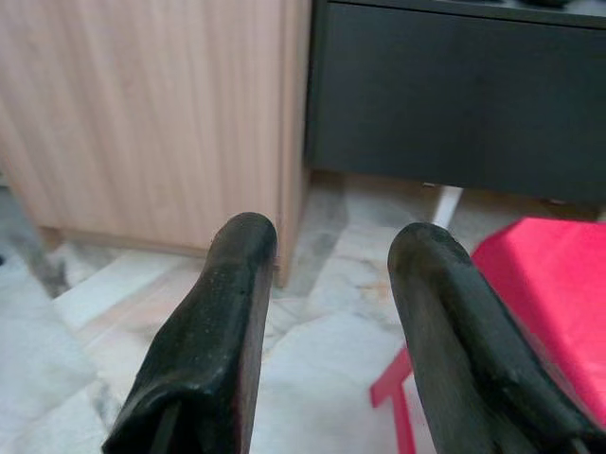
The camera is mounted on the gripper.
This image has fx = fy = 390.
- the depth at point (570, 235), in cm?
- 37.1 centimetres
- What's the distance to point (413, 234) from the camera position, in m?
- 0.097 metres
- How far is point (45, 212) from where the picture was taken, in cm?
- 80.8 centimetres
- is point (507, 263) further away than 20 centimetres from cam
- Yep
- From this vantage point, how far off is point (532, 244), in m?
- 0.358 metres
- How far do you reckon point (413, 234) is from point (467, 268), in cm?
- 2.2 centimetres
